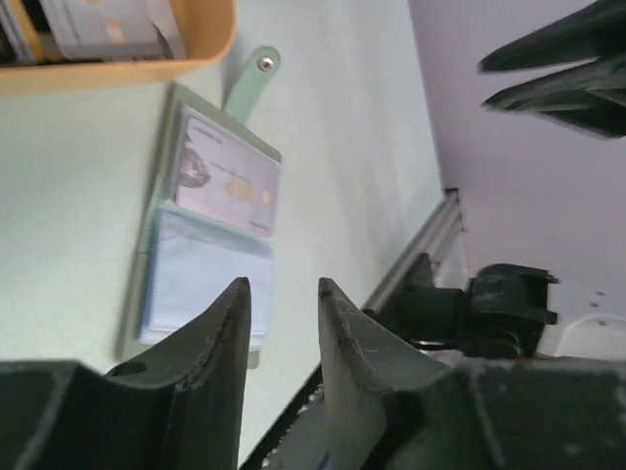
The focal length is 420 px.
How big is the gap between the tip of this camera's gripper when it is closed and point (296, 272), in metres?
0.189

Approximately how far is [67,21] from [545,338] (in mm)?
427

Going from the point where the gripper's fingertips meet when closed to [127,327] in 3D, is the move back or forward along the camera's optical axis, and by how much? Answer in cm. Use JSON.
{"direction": "forward", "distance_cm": 5.9}

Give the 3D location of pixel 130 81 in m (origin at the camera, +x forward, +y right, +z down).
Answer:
(0.199, -0.089, -0.075)

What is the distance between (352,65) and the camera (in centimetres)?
43.5

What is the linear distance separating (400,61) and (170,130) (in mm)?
403

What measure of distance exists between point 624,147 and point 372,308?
1.470ft

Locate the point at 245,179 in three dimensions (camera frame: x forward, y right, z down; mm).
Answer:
(276, -45, -37)

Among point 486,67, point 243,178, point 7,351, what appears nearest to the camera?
point 7,351

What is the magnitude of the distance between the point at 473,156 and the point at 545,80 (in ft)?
1.813

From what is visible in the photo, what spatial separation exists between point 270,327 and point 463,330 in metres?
0.224

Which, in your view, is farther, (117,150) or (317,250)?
(317,250)

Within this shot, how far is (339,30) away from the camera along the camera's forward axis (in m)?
0.414

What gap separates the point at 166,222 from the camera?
22.3 cm

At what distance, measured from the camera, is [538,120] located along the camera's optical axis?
63.8 cm

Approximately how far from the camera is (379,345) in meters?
0.087

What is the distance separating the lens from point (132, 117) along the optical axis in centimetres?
21.7

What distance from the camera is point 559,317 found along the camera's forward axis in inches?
15.41

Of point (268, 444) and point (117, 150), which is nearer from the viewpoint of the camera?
point (117, 150)

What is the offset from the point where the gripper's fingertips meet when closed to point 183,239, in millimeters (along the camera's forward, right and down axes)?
(82, -62, -16)

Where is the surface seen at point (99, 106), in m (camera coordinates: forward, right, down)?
(0.202, -0.106, -0.064)

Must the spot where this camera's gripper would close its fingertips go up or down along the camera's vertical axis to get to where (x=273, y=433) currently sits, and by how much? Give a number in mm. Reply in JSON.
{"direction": "down", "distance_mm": 126}

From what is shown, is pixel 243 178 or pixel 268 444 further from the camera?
pixel 268 444

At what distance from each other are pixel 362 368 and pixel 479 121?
0.684 meters

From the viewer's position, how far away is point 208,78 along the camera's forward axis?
0.265 meters

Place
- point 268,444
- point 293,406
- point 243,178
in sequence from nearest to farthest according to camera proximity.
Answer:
point 243,178 → point 268,444 → point 293,406

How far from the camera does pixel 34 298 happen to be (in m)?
0.173
